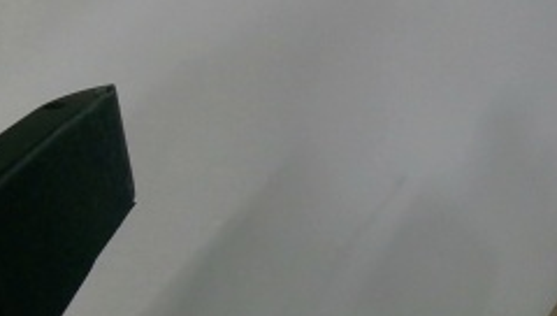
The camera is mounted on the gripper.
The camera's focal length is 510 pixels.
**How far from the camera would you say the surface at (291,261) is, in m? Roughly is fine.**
0.12 m

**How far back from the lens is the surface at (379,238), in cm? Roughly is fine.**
12 cm

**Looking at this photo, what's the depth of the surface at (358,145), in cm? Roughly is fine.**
13 cm

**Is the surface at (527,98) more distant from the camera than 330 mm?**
nope

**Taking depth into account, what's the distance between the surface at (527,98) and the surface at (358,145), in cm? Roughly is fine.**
5 cm

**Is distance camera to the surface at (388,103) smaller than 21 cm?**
yep

